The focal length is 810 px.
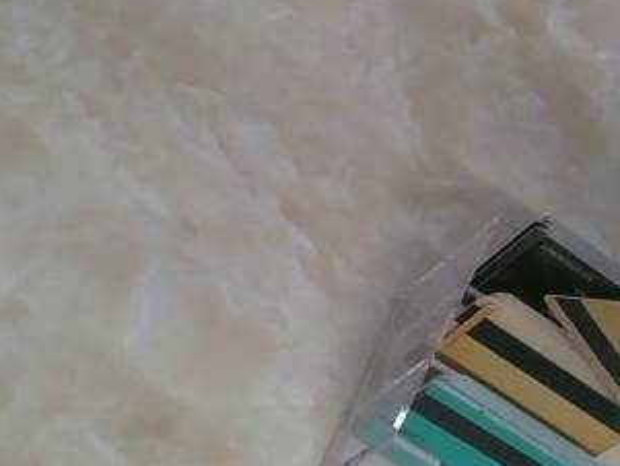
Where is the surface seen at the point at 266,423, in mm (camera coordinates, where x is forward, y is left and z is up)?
(335, 18, -78)

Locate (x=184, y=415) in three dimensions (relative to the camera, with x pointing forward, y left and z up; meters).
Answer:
(0.323, 0.049, -0.072)

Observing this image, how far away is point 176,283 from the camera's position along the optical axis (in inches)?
13.31

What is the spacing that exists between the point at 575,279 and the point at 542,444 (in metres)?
0.067

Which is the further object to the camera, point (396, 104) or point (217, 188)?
point (396, 104)

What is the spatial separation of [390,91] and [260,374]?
16.3 cm

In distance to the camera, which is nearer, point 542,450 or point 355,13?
point 542,450

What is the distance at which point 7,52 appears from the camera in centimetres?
33.8

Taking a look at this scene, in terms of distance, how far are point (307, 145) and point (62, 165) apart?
0.114 meters

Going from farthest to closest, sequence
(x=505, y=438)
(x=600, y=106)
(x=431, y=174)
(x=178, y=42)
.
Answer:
(x=600, y=106), (x=431, y=174), (x=178, y=42), (x=505, y=438)

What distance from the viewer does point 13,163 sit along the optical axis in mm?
325

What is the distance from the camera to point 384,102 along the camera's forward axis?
16.16 inches

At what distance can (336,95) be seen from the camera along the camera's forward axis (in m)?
0.400

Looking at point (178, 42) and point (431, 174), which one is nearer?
point (178, 42)

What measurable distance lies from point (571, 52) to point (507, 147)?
0.091 meters

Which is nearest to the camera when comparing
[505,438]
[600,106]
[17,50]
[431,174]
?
[505,438]

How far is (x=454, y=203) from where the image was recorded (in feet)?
1.342

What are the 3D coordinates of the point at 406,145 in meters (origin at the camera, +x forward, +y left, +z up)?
(0.409, -0.049, 0.044)

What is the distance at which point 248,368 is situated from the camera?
0.339 m

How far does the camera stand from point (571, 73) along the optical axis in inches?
18.66

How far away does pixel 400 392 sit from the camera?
32.7 cm

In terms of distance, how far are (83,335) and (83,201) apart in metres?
0.055

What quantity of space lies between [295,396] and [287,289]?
0.046m
